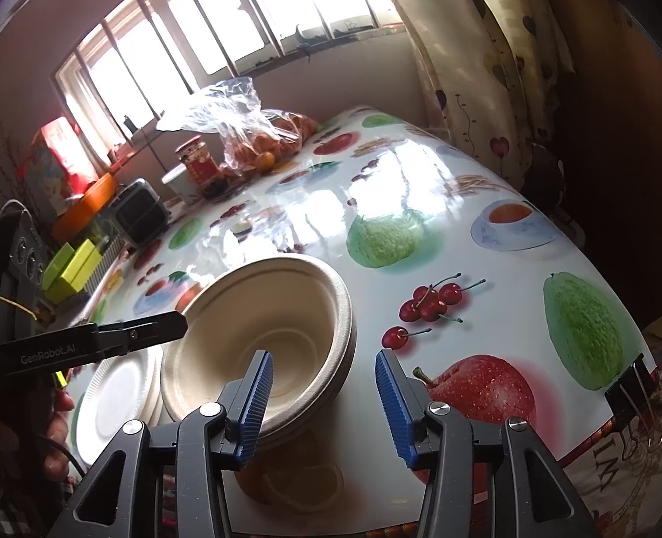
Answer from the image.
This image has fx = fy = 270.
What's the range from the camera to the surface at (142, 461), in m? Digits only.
0.046
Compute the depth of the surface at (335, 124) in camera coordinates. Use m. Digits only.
0.577
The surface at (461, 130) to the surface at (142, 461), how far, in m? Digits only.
0.607
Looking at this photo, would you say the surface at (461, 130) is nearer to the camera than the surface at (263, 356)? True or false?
False.
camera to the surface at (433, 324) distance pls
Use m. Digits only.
0.173
